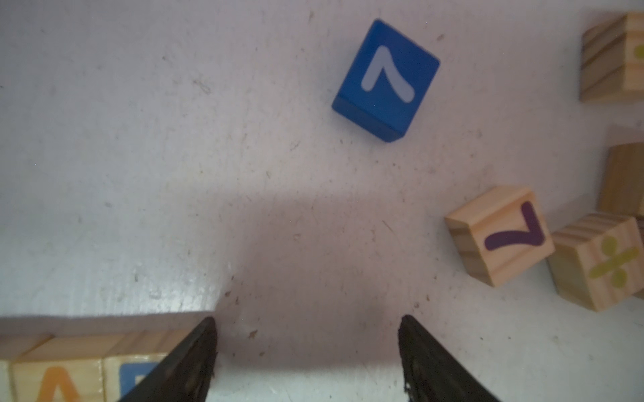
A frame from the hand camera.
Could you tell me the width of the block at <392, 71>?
2.9 cm

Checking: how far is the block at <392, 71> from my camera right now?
About 8.3 cm from the camera.

